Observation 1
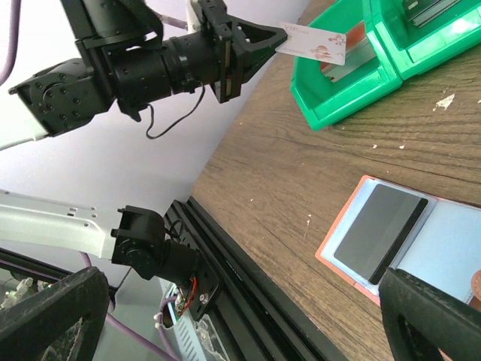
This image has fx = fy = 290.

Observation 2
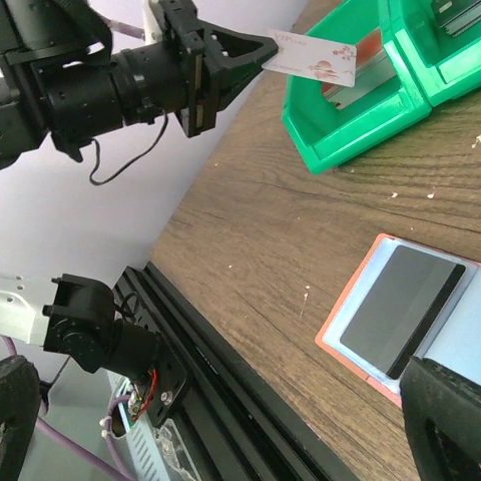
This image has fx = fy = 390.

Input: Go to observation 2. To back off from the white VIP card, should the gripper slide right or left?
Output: left
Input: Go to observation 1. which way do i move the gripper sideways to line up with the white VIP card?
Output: right
